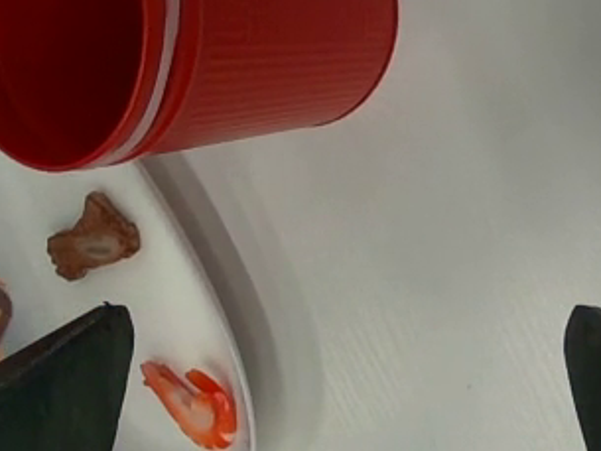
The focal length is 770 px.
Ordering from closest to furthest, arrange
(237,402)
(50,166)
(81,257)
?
1. (50,166)
2. (237,402)
3. (81,257)

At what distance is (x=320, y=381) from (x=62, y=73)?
202 millimetres

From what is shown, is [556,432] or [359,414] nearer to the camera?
[556,432]

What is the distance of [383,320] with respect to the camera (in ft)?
1.24

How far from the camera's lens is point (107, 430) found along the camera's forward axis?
141 mm

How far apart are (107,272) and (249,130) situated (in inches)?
8.14

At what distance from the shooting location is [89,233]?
1.550 ft

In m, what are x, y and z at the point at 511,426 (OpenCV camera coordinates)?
(0.098, 0.093, 0.350)

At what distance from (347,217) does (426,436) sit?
11.5cm

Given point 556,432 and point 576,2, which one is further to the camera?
point 556,432

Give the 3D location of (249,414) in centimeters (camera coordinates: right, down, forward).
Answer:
(-2.6, 9.9, 40.6)

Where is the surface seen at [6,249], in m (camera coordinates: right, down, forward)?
(-0.194, 0.016, 0.526)

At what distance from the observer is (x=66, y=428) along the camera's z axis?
0.395 feet

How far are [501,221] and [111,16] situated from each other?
0.619 feet

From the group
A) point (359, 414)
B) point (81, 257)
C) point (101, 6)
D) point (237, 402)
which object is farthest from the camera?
point (81, 257)

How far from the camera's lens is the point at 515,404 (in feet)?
1.14

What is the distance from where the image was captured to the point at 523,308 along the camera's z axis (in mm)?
335

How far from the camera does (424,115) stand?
0.34m

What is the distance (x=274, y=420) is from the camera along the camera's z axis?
43.5cm

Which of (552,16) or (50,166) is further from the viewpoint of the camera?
(552,16)

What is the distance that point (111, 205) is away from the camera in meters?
0.46

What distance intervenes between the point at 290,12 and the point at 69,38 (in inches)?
3.91

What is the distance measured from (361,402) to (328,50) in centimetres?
18.8
